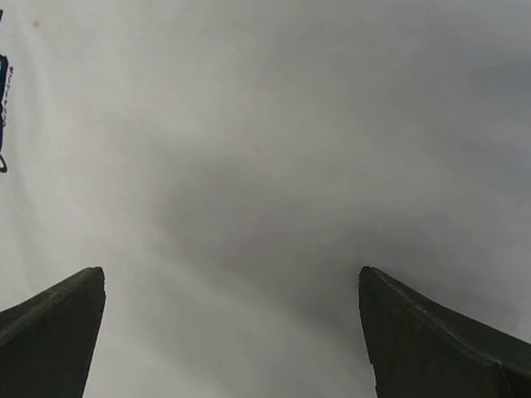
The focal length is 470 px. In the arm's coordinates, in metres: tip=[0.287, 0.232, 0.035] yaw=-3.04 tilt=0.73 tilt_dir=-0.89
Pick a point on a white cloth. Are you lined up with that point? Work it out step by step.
White cloth: pixel (254, 112)
Going straight down, the gripper lands at: (255, 259)
Gap right in the image ≈ -0.001 m
Gap up in the image ≈ 0.050 m
Image right, in the arm's axes = (cos(yaw), sin(yaw)) = (cos(-3.04), sin(-3.04)) = (-0.995, -0.101)
Image up, in the arm's axes = (-sin(yaw), cos(yaw)) = (0.101, -0.995)
Move = gap right × image right + gap up × image up = -0.001 × (-0.995, -0.101) + 0.050 × (0.101, -0.995) = (0.006, -0.050) m
Target = tip + move = (0.287, 0.232) + (0.006, -0.050) = (0.293, 0.182) m
Length of the move = √(0.006² + (-0.050)²) = 0.050 m
Lined up (within 0.02 m)? 0.050 ≥ 0.02, so no
